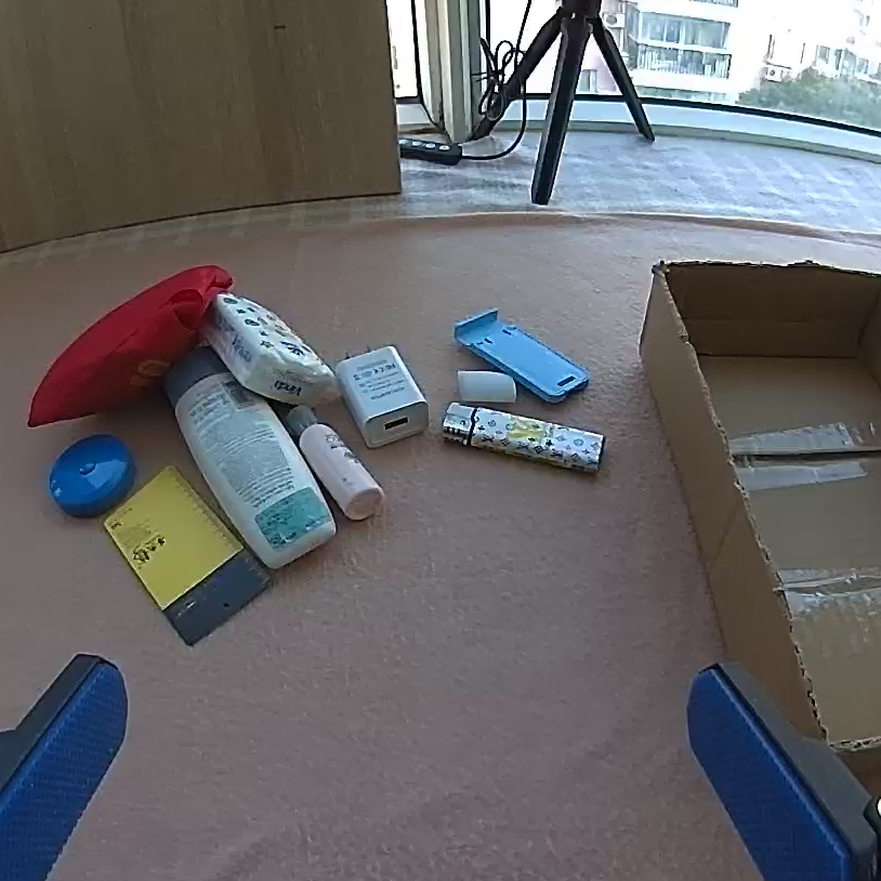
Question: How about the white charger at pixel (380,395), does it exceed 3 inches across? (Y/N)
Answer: N

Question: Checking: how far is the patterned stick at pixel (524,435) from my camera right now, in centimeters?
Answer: 32.7 centimeters

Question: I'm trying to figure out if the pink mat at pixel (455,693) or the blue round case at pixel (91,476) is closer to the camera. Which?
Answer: The pink mat

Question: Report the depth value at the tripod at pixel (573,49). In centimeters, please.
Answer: 44.0 centimeters

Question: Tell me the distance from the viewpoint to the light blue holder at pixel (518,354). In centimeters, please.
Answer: 36.7 centimeters

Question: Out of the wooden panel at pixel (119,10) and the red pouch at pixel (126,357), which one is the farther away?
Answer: The wooden panel

